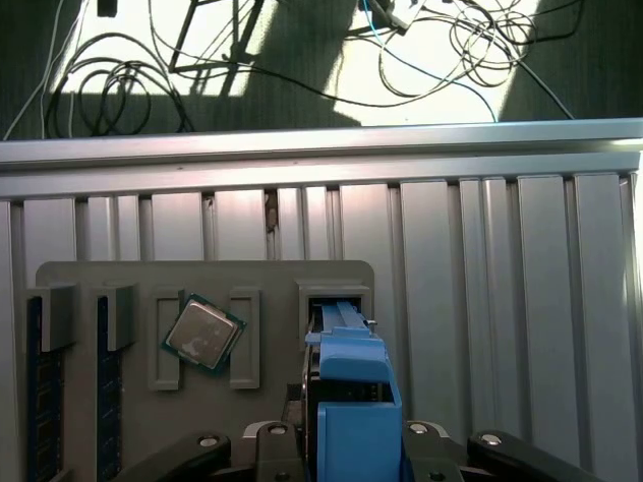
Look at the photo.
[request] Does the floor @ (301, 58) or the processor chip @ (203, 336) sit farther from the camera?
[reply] Looks like the floor.
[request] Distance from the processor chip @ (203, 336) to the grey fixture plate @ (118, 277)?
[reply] 6.4 cm
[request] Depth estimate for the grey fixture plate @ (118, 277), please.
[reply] Maybe 24.2 cm.
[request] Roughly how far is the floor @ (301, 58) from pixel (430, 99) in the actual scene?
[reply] They're about 38.0 cm apart.
